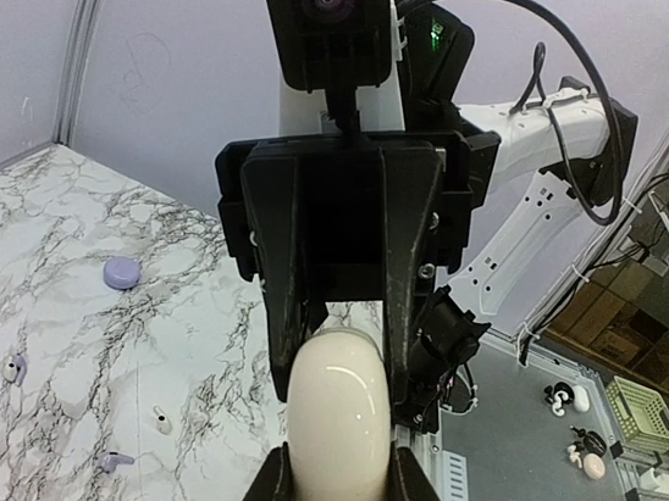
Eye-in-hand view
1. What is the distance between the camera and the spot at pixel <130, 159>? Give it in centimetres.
72
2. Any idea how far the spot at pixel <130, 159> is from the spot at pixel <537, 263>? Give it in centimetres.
79
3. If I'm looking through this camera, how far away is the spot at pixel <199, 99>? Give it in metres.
0.65
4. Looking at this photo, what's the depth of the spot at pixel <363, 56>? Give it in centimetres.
13
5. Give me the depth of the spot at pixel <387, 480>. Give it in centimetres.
8
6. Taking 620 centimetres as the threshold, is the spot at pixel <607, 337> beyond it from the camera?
No.
